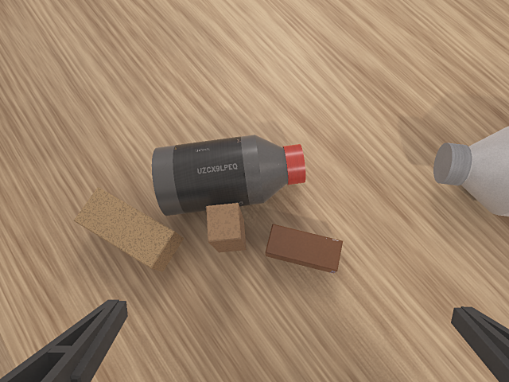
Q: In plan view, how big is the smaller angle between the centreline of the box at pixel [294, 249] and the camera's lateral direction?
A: 15 deg
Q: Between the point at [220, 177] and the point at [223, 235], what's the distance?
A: 1.6 inches
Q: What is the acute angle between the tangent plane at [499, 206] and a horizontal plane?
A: 89 deg
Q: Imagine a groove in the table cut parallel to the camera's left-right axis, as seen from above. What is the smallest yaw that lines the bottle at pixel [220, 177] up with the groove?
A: 7 deg
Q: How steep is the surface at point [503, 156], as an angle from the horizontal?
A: 35 deg
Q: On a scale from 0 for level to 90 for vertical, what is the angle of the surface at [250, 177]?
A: 32 deg
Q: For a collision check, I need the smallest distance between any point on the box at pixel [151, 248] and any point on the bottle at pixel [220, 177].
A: 0.3 inches
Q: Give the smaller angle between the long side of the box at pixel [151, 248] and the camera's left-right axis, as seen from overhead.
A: 30 deg
